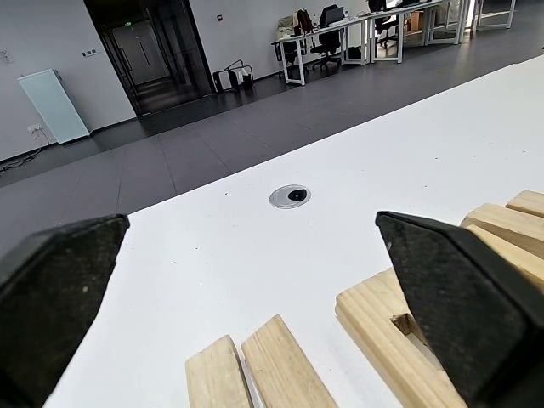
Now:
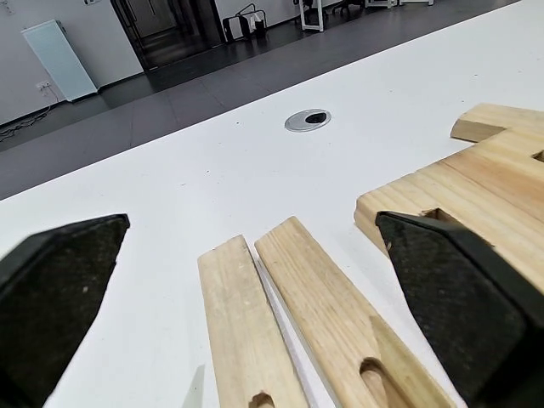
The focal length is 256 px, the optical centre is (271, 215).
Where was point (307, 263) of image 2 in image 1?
[290, 374]
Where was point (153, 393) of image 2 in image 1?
out of view
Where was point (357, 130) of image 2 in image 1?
[336, 210]
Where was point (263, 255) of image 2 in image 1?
[249, 361]
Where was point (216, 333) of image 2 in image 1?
out of view
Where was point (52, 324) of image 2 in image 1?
on the gripper
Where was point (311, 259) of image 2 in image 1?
[294, 369]
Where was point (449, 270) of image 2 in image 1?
on the gripper
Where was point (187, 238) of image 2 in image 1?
[175, 328]
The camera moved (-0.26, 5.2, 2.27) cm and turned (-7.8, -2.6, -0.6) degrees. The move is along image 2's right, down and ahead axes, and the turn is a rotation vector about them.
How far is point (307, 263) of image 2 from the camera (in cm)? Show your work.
Same point in image 1: (290, 374)
Lens distortion: small
Without the rotation = (290, 374) rotated by (7.8, 2.6, 0.6) degrees = (299, 330)
Disparity in y = 330 - 263 = 67 px
Pixels from centre = 330 - 215 = 115 px
Depth = (focal length * move down - pixels from centre * move ahead) / disparity = (256 * 5.2 - 115 * 2.27) / 67 = (1331.2 - 261.05) / 67 = 1070.15 / 67 = 16.0 cm
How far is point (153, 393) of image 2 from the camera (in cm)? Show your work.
Same point in image 1: out of view, so can't triangulate
Depth ~ 14.5 cm
